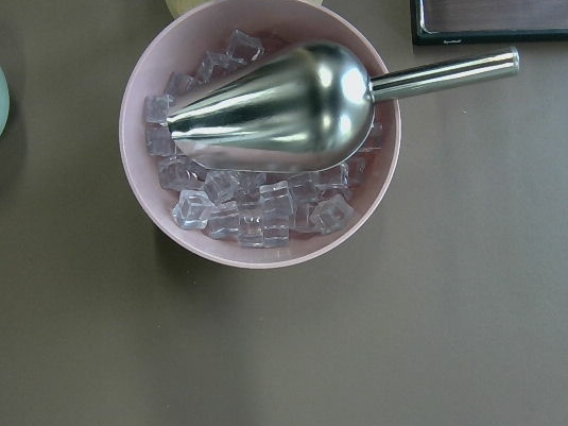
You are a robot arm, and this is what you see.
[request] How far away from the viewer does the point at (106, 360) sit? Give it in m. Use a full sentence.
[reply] The distance from the camera to the point at (106, 360) is 0.427 m.
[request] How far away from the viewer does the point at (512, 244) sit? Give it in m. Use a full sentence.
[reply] The distance from the camera to the point at (512, 244) is 0.433 m.
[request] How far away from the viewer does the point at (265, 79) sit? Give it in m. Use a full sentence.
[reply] The distance from the camera to the point at (265, 79) is 0.342 m.
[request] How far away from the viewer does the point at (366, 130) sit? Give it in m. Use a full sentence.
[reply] The distance from the camera to the point at (366, 130) is 0.348 m.
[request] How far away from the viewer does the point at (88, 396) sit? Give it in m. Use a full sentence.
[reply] The distance from the camera to the point at (88, 396) is 0.425 m.
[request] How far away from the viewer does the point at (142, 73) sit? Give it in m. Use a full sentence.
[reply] The distance from the camera to the point at (142, 73) is 0.362 m.
